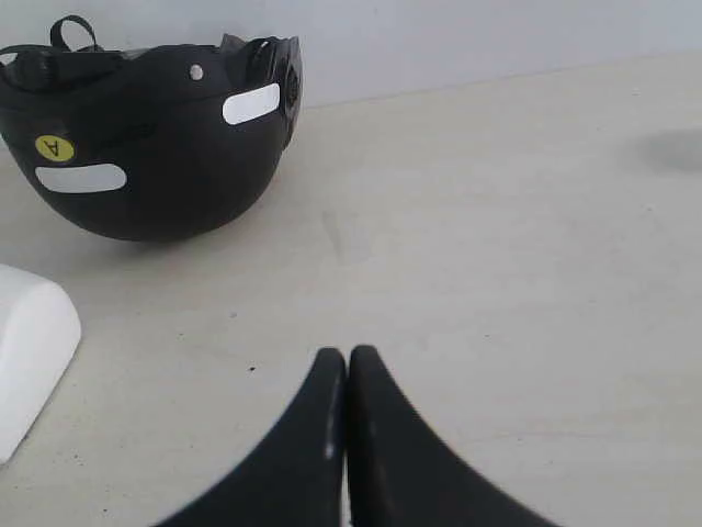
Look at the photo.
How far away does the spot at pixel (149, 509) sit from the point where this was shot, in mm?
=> 278
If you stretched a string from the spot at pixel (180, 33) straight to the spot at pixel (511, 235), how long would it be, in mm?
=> 438
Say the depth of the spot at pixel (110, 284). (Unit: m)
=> 0.432
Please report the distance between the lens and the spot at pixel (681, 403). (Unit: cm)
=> 28.1
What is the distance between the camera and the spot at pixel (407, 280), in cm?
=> 38.6
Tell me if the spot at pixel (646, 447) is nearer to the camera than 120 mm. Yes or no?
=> no
